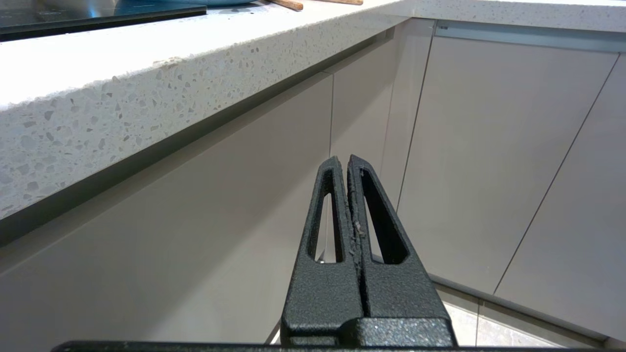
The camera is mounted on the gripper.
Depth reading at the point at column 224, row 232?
30.5 centimetres
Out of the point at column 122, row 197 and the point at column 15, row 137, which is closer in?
the point at column 15, row 137
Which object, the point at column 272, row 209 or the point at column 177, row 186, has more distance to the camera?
the point at column 272, row 209
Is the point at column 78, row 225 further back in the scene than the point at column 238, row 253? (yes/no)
no
